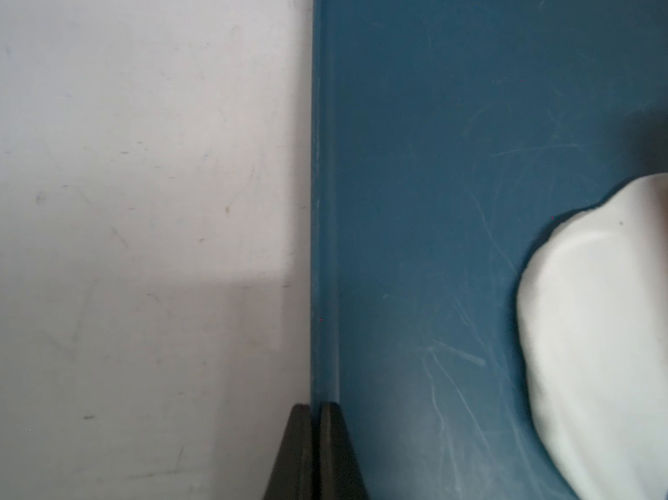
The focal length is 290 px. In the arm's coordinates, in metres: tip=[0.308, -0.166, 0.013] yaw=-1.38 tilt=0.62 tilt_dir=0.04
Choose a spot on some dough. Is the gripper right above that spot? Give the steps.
Dough: pixel (631, 405)
Going straight down, the gripper lands at: (321, 415)
Offset right in the picture ≈ 0.102 m
Offset up in the picture ≈ 0.003 m
Picture right, in the arm's axes = (cos(yaw), sin(yaw)) = (cos(-1.38), sin(-1.38)) = (0.190, -0.982)
Picture up, in the arm's axes = (-sin(yaw), cos(yaw)) = (0.982, 0.190)
Move = offset right × picture right + offset up × picture up = 0.102 × (0.190, -0.982) + 0.003 × (0.982, 0.190) = (0.022, -0.100) m
Goal = tip + move = (0.308, -0.166) + (0.022, -0.100) = (0.330, -0.266) m
Length of the move = √(0.022² + (-0.100)²) = 0.102 m
Lined up (within 0.02 m)? 0.102 ≥ 0.02, so no
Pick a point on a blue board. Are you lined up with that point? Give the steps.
Blue board: pixel (490, 111)
Going straight down, the gripper lands at: (321, 415)
Offset right in the picture ≈ 0.067 m
Offset up in the picture ≈ 0.102 m
Picture right, in the arm's axes = (cos(yaw), sin(yaw)) = (cos(-1.38), sin(-1.38)) = (0.190, -0.982)
Picture up, in the arm's axes = (-sin(yaw), cos(yaw)) = (0.982, 0.190)
Move = offset right × picture right + offset up × picture up = 0.067 × (0.190, -0.982) + 0.102 × (0.982, 0.190) = (0.113, -0.046) m
Goal = tip + move = (0.308, -0.166) + (0.113, -0.046) = (0.421, -0.212) m
Length of the move = √(0.113² + (-0.046)²) = 0.122 m
Lined up (within 0.02 m)? 0.122 ≥ 0.02, so no
